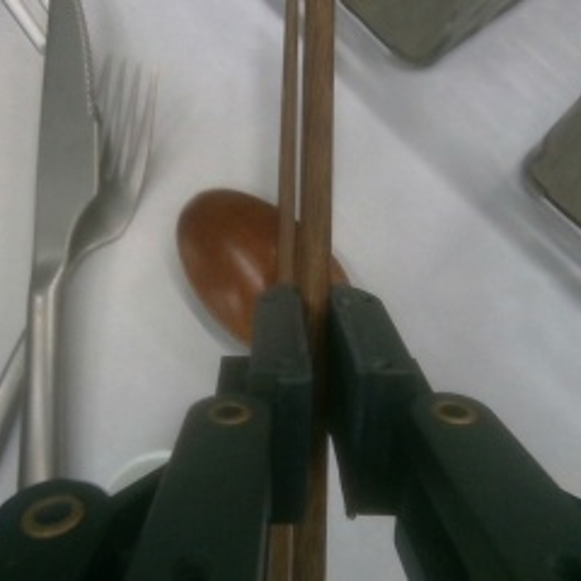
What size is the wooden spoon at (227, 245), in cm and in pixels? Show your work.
Actual span ≈ 4.4 cm
Opposite edges: (227, 190), (227, 330)
Span in the image = 330 - 190 = 140 px
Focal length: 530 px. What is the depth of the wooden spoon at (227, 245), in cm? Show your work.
Distance from the camera = focal length · actual span / span in the image = 530 · 4.4 / 140 = 16.7 cm
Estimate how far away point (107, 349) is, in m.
0.17
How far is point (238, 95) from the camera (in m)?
0.20
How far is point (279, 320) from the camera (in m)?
0.09
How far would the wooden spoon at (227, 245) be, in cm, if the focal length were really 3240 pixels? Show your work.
Distance from the camera = focal length · actual span / span in the image = 3240 · 4.4 / 140 = 101.8 cm
